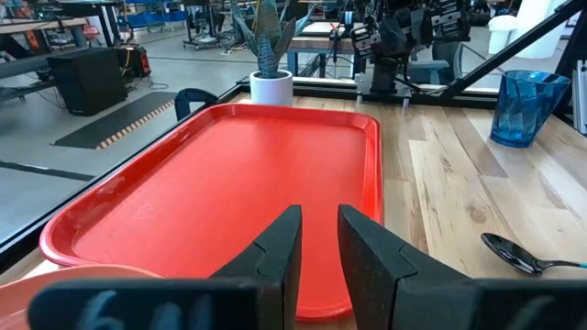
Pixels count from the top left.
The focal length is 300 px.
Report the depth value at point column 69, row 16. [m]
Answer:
Somewhere near 3.394 metres.
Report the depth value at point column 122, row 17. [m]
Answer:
Somewhere near 5.028 metres.
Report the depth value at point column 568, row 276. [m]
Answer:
Somewhere near 0.280 metres.
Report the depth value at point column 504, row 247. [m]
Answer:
Somewhere near 0.285 metres.
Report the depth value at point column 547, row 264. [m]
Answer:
Somewhere near 0.287 metres.
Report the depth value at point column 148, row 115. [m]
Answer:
Somewhere near 3.042 metres.
